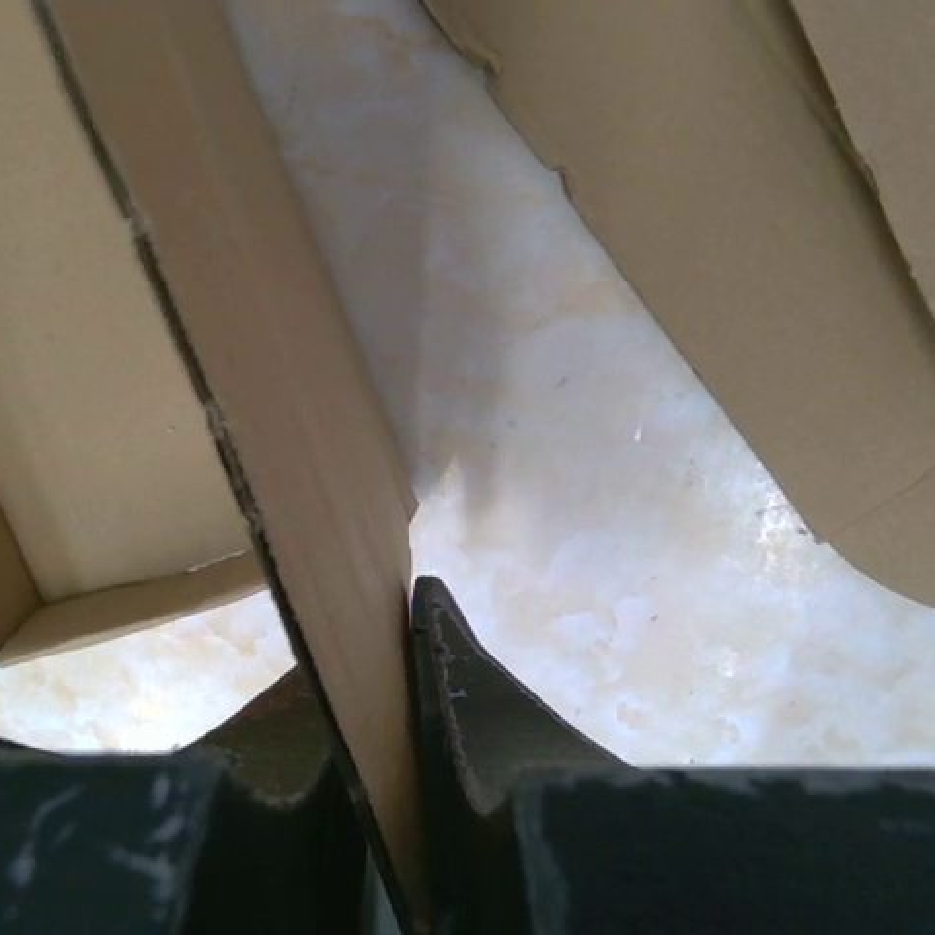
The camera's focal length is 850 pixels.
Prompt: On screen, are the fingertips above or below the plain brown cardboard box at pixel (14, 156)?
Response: The fingertips appear below the plain brown cardboard box at pixel (14, 156) in the picture.

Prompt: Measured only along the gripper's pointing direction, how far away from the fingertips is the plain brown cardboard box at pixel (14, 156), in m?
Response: 0.149 meters or so.

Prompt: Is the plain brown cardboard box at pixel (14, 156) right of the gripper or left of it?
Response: Confirmed: left.

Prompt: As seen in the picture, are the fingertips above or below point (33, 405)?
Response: The fingertips appear below point (33, 405) in the picture.

